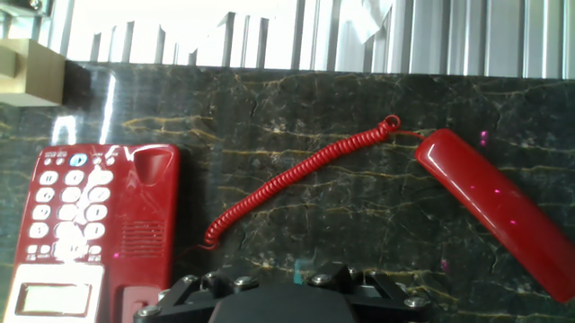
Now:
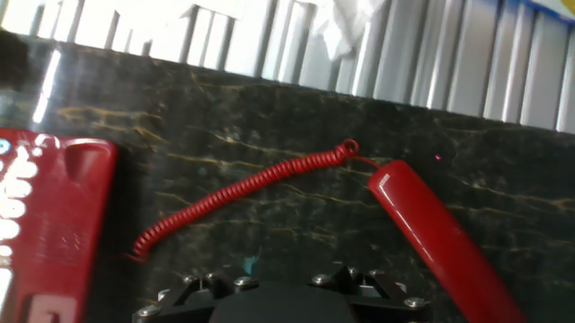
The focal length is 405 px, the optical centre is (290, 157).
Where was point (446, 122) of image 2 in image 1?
[485, 87]
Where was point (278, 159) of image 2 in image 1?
[325, 143]
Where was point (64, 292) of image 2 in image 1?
[150, 282]
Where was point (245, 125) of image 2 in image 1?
[290, 115]
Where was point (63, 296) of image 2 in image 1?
[149, 286]
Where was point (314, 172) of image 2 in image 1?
[360, 151]
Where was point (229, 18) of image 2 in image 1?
[262, 19]
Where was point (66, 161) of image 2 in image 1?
[136, 166]
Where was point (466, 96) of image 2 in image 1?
[502, 58]
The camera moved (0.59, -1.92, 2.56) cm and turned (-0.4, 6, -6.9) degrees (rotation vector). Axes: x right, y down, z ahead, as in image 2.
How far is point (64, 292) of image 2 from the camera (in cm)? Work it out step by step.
Match in image 1: (150, 282)
Lens distortion: small
With the camera's turn undone = (150, 282) rotated by (0.4, -6, 6.9) degrees = (86, 263)
Disparity in y = 263 - 292 = -29 px
Pixels from centre = 263 - 157 = 106 px
Depth = (focal length × move down - pixels from centre × move ahead) / disparity = (405 × (-1.92) - 106 × 2.56) / (-29) = (-777.6 - 271.36) / (-29) = -1048.96 / (-29) = 36.2 cm
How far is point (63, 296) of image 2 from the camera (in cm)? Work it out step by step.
Match in image 1: (149, 286)
Lens distortion: small
With the camera's turn undone = (149, 286) rotated by (0.4, -6, 6.9) degrees = (85, 267)
Disparity in y = 267 - 296 = -29 px
Pixels from centre = 267 - 157 = 110 px
Depth = (focal length × move down - pixels from centre × move ahead) / disparity = (405 × (-1.92) - 110 × 2.56) / (-29) = (-777.6 - 281.6) / (-29) = -1059.2 / (-29) = 36.5 cm
